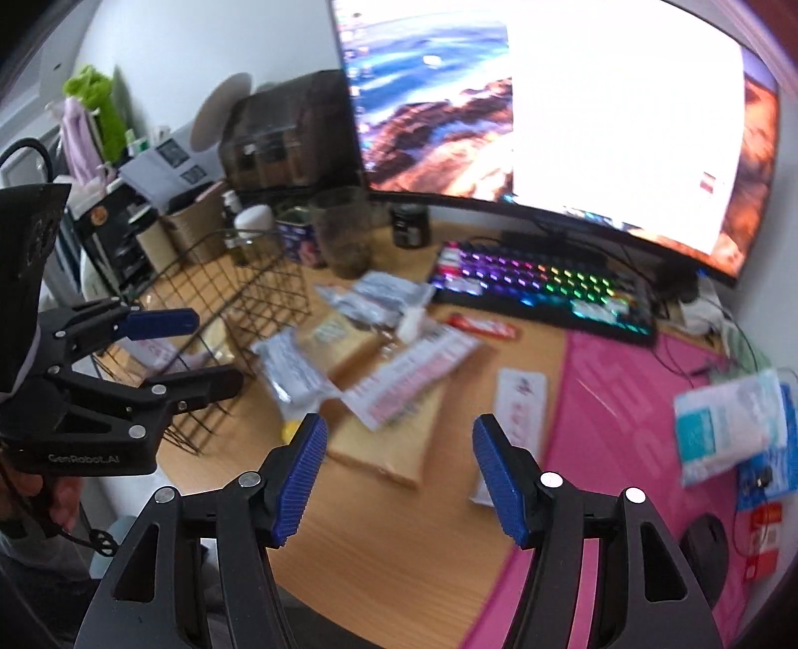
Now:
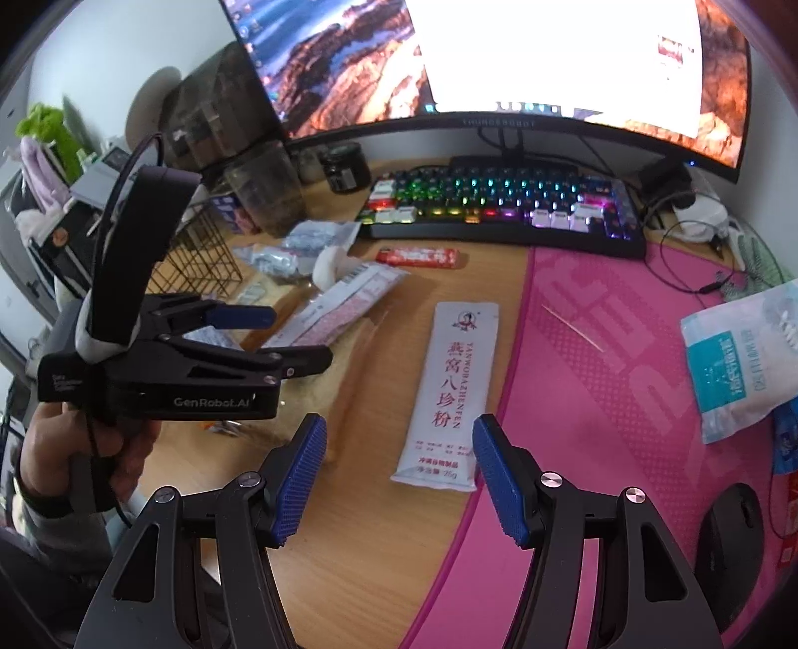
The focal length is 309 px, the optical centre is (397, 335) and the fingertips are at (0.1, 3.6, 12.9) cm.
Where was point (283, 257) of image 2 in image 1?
[368, 306]
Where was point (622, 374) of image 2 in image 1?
[629, 434]
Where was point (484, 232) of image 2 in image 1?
[535, 313]
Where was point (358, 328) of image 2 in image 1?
[442, 382]
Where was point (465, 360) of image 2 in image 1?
[523, 416]
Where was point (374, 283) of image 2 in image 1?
[456, 346]
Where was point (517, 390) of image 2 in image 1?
[558, 441]
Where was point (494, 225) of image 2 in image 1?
[544, 309]
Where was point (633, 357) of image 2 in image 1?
[638, 422]
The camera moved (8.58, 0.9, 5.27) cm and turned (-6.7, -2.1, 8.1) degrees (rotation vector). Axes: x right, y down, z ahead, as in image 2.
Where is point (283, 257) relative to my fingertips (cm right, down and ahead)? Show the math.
Same point in image 1: (368, 306)
Lens distortion: too large to triangulate
Estimated depth ≈ 28.3 cm
Right of the camera ≈ -11.3 cm
Down from the camera ≈ -7.7 cm
Offset = (right, down, depth) - fingertips = (-11.3, -7.7, 28.3) - (0.1, 3.6, 12.9) = (-11.4, -11.3, 15.4) cm
Between the fingers? no
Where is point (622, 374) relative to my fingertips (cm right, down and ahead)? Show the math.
Same point in image 1: (629, 434)
Lens distortion: too large to triangulate
Estimated depth ≈ 17.3 cm
Right of the camera ≈ 15.8 cm
Down from the camera ≈ 2.7 cm
Offset = (right, down, depth) - fingertips = (15.8, 2.7, 17.3) - (0.1, 3.6, 12.9) = (15.7, -0.9, 4.4) cm
Between the fingers? no
